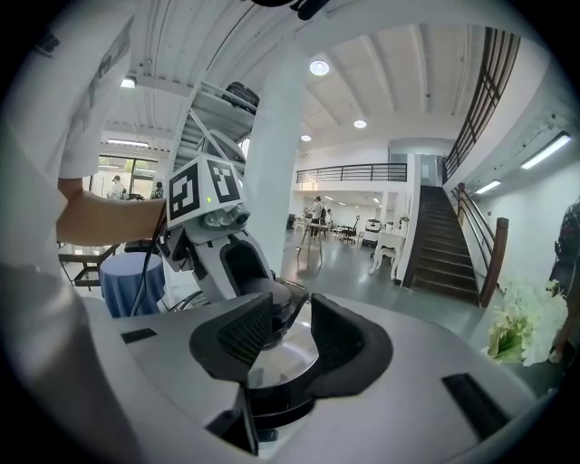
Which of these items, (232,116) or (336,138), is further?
(336,138)

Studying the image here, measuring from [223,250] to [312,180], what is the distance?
23.436 ft

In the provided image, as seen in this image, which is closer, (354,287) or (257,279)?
(257,279)

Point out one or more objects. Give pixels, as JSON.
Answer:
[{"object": "black stacked side handle", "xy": [273, 400]}, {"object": "polished steel lid", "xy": [288, 349]}]

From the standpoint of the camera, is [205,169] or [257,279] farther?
[257,279]

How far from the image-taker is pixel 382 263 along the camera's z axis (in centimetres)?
280.3

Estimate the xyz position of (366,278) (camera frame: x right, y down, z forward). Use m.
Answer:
(1.263, 0.886, 2.057)

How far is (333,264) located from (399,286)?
1.306 m

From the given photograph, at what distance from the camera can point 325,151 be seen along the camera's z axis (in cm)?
638.7

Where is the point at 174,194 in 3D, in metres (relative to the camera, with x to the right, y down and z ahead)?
(-0.128, -0.035, 0.121)

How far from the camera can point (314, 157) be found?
674.2cm

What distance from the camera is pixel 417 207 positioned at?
5.240ft

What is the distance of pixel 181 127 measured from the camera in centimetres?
55.1

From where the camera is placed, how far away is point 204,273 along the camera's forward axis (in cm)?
12.3

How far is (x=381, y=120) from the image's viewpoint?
458.0 cm

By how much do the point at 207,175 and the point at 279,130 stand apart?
87.1cm

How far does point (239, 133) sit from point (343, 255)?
3393 mm

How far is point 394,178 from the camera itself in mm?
4767
